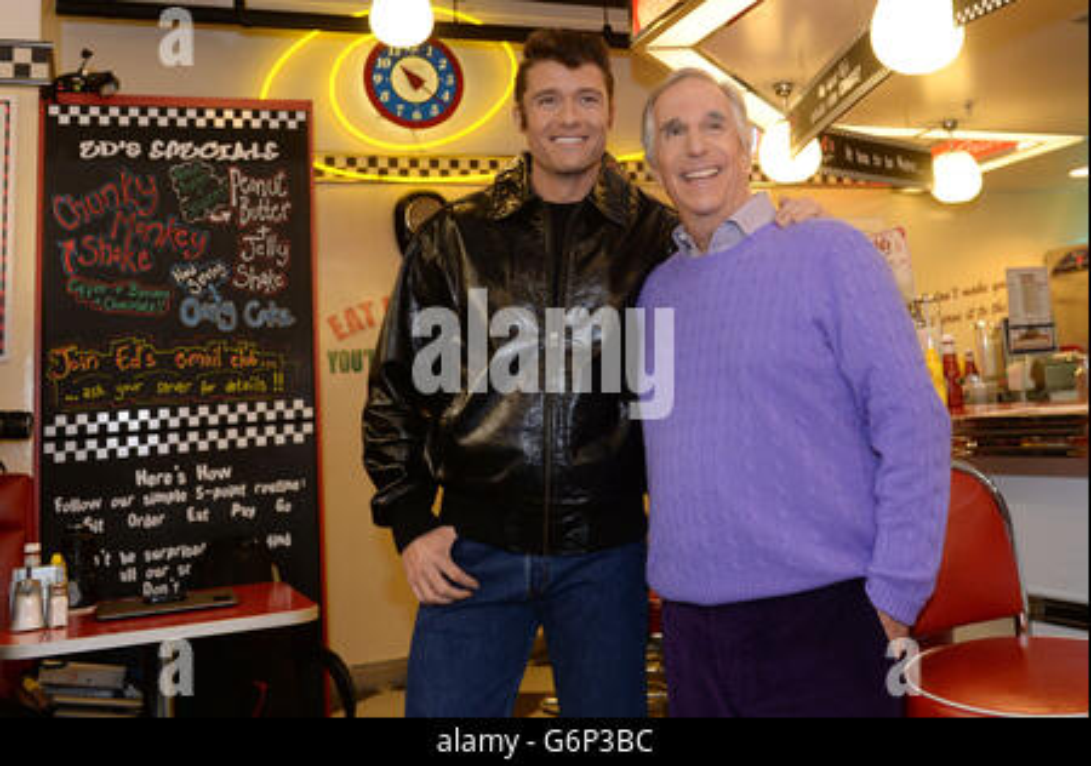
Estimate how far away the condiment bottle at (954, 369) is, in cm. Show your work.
Opposite edges: (947, 335), (956, 413)
Actual span ≈ 27.9 cm
Apparent span = √((956 - 947)² + (413 - 335)²) = 79 px
Focal length ≈ 910 px
Distance from the camera = focal length · actual span / apparent span = 910 · 27.9 / 79 = 321.4 cm
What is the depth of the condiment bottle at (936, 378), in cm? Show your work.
Opposite edges: (930, 346), (945, 404)
Actual span ≈ 19.4 cm
Apparent span = √((945 - 930)² + (404 - 346)²) = 60 px
Distance from the camera = focal length · actual span / apparent span = 910 · 19.4 / 60 = 294.2 cm
